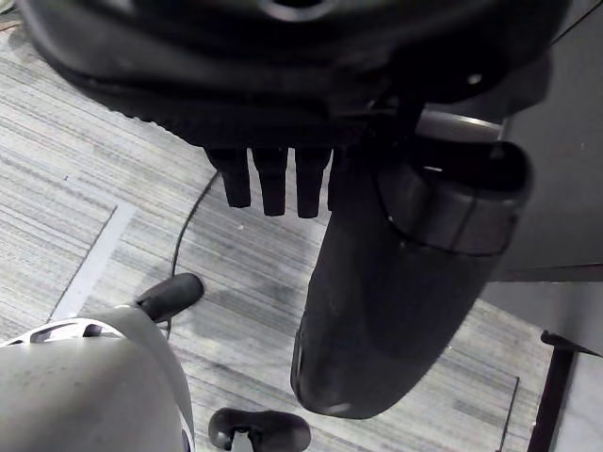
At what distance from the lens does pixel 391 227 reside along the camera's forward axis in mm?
59

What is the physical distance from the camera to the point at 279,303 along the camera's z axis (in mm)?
591

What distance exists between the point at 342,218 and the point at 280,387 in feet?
1.92

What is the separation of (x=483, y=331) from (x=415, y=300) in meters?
0.72

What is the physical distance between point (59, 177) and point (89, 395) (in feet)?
1.99

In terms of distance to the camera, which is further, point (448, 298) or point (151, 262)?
point (151, 262)

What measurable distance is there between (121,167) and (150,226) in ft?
0.45

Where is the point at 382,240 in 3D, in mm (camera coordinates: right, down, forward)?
(14, 0, 61)

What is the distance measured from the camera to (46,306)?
0.55m

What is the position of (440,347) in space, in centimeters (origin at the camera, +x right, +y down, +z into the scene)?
(3.3, 2.8, 7.5)

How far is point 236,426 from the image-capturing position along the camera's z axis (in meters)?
0.54

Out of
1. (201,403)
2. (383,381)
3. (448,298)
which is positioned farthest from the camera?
(201,403)

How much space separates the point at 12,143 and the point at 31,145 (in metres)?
0.04

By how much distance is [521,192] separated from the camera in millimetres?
49

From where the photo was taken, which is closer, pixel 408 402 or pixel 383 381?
pixel 383 381

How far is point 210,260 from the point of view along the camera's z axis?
57.8 cm

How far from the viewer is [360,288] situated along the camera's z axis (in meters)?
0.07

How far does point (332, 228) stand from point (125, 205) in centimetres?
64.7

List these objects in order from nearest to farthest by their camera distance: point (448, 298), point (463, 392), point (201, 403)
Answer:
point (448, 298) → point (201, 403) → point (463, 392)

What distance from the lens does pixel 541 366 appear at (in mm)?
669

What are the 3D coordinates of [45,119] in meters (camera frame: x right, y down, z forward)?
(-0.555, -0.247, 0.582)

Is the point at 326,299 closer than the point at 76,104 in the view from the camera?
Yes

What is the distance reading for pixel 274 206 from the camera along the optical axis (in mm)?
164
